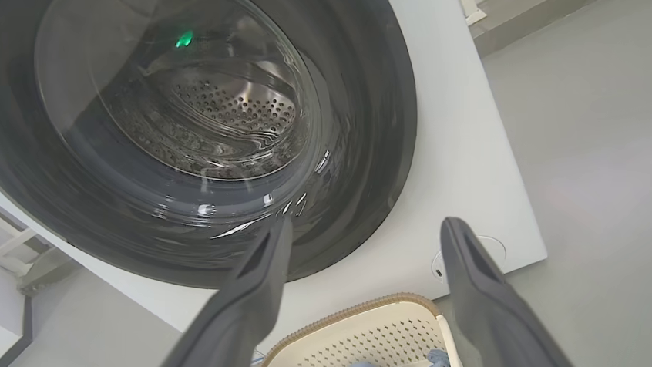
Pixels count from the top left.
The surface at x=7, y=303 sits 150.6 centimetres from the camera.
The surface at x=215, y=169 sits 49.8 centimetres from the camera.
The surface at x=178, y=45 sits 40.1 centimetres from the camera.
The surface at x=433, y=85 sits 38.3 centimetres from the camera.
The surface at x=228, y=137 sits 47.2 centimetres from the camera.
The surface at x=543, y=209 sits 61.9 centimetres from the camera.
